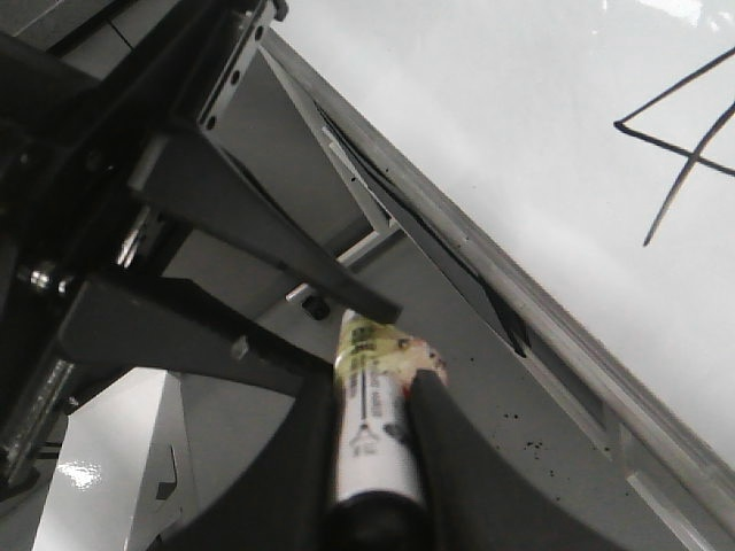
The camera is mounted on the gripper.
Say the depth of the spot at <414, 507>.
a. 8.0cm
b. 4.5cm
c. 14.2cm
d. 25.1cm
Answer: a
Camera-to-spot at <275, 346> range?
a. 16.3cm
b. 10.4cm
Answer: a
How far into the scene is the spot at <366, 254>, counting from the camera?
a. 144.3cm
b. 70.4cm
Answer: a
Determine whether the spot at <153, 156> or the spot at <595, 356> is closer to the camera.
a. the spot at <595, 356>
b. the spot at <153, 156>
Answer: b
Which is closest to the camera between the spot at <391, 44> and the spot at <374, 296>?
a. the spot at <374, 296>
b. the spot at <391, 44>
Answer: a
